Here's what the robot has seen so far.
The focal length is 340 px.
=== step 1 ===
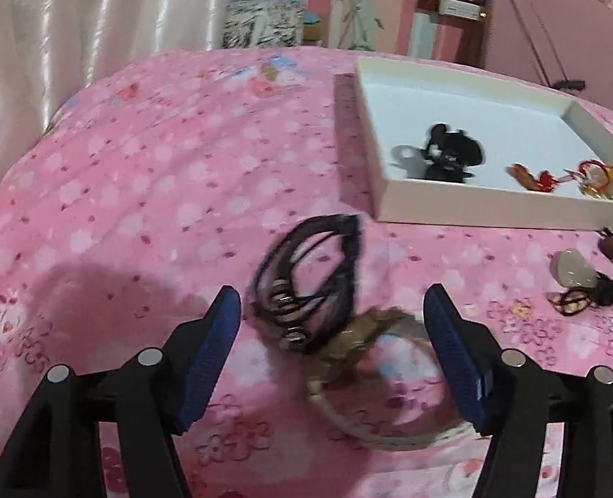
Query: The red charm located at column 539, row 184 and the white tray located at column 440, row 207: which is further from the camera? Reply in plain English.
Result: Ranking the red charm located at column 539, row 184 and the white tray located at column 440, row 207 by depth, the farther comes out as the red charm.
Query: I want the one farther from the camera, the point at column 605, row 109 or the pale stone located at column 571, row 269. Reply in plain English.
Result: As for the point at column 605, row 109 and the pale stone located at column 571, row 269, the farther away is the point at column 605, row 109.
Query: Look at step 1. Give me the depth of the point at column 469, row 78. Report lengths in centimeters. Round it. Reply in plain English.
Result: The distance from the camera to the point at column 469, row 78 is 34 cm.
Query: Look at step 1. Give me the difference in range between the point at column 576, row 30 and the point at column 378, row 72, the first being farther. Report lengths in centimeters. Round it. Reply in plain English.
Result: Taking the point at column 378, row 72 as the reference, the point at column 576, row 30 is farther away by 40 cm.
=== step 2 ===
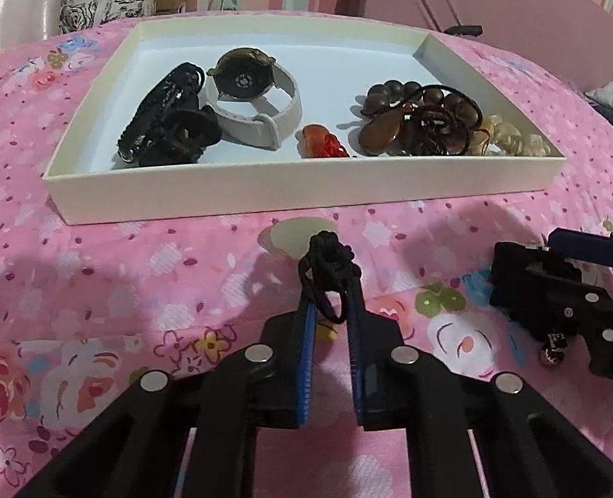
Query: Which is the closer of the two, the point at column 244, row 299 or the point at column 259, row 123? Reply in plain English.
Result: Between the point at column 244, row 299 and the point at column 259, row 123, the one more in the foreground is the point at column 244, row 299.
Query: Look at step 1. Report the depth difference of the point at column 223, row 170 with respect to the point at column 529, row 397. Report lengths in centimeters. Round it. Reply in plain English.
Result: The depth of the point at column 223, row 170 exceeds that of the point at column 529, row 397 by 17 cm.
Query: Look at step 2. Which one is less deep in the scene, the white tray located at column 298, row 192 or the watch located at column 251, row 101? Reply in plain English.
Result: When the white tray located at column 298, row 192 and the watch located at column 251, row 101 are compared by distance to the camera, the closer is the white tray.
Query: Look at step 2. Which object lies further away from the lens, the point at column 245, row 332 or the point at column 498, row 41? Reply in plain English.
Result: Of the point at column 245, row 332 and the point at column 498, row 41, the more distant from the viewpoint is the point at column 498, row 41.
